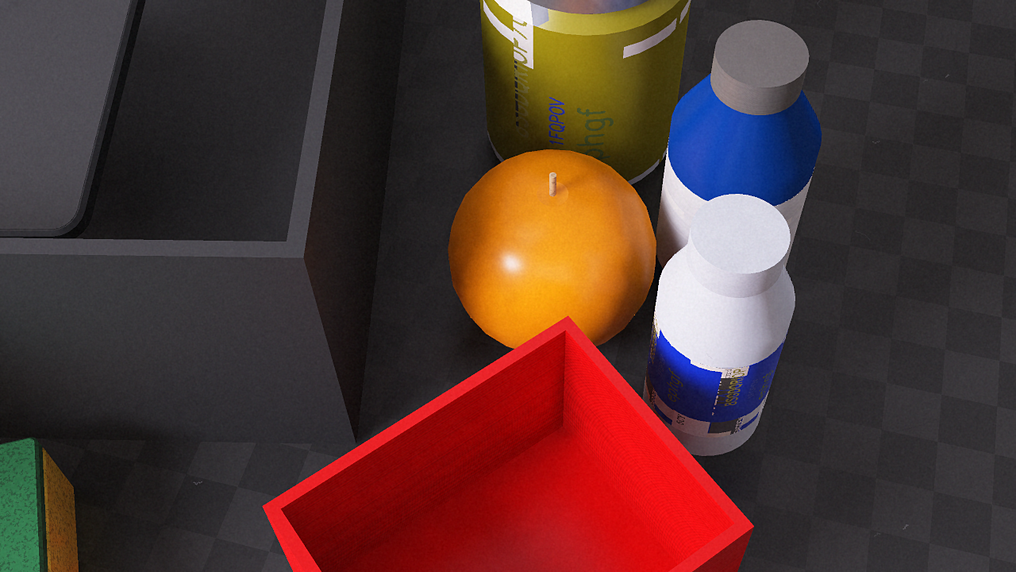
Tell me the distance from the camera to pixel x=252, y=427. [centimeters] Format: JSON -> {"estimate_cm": 44.1}
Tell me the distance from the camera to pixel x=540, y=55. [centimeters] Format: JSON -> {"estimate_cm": 44.3}
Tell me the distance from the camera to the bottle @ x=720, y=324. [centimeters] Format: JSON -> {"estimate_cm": 37.7}
